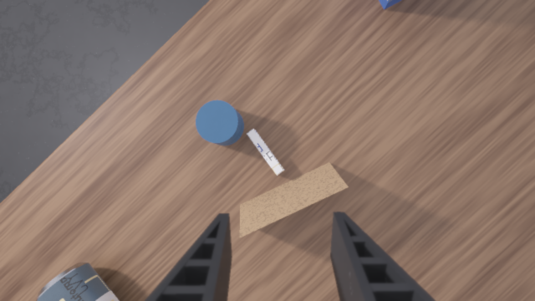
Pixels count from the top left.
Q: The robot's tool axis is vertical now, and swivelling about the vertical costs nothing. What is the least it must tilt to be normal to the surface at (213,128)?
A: About 0°
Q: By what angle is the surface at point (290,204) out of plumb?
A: About 21°
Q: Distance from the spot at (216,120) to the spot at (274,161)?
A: About 6.8 cm
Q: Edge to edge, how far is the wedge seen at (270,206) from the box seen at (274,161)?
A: About 1.0 cm
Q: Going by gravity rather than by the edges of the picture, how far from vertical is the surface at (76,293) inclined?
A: About 50°
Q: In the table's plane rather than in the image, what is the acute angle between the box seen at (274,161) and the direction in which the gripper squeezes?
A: About 55°
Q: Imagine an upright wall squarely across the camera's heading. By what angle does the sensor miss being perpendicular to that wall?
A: About 6°
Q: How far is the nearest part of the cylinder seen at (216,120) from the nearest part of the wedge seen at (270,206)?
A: About 5.9 cm
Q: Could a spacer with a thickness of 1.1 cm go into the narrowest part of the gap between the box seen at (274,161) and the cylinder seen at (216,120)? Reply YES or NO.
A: NO
